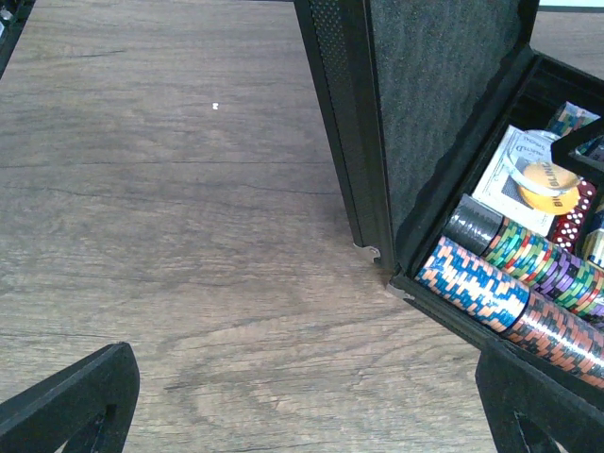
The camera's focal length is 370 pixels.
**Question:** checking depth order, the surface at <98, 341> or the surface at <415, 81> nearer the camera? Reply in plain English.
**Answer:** The surface at <415, 81>, by the look of it.

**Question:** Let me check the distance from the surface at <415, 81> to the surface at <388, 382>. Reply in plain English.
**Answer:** I'd say 20.1cm.

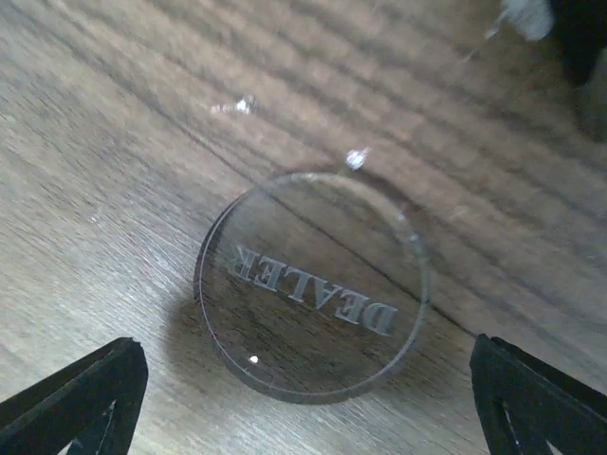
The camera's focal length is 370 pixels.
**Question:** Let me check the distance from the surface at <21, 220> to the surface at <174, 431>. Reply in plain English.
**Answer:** I'd say 7.7cm.

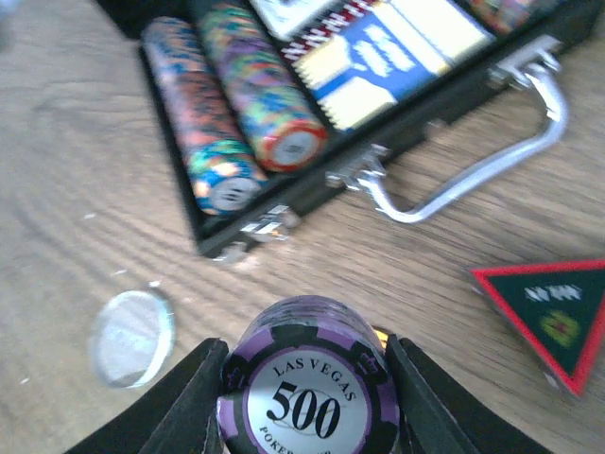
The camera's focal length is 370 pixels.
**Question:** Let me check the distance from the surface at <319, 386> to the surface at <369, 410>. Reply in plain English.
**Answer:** I'd say 1.1cm.

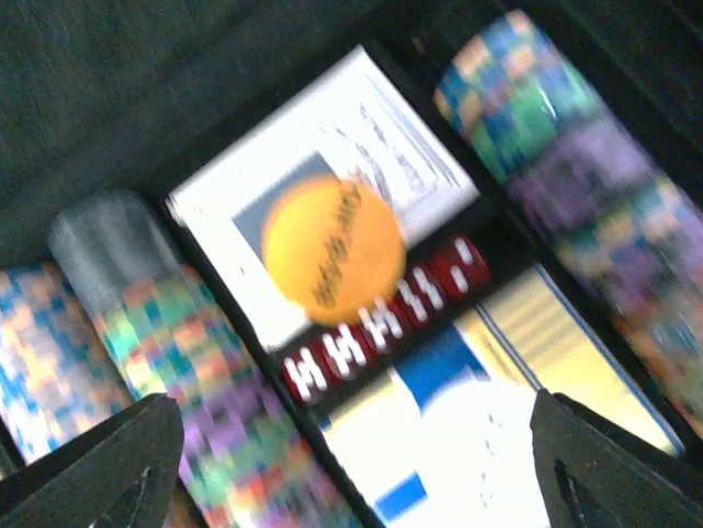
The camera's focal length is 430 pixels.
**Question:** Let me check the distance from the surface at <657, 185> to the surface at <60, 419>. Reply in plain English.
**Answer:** I'd say 19.6cm.

